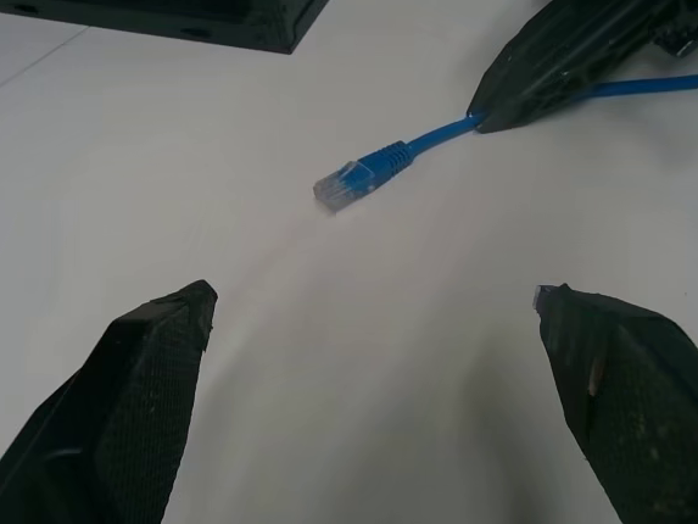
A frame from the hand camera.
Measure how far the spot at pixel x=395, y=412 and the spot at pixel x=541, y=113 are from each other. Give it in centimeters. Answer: 12.7cm
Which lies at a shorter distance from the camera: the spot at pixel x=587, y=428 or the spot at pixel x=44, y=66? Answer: the spot at pixel x=587, y=428
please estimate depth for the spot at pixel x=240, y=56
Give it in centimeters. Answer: 23.8cm
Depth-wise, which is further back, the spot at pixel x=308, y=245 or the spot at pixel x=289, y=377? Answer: the spot at pixel x=308, y=245
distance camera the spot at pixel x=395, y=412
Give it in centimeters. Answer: 13.5cm
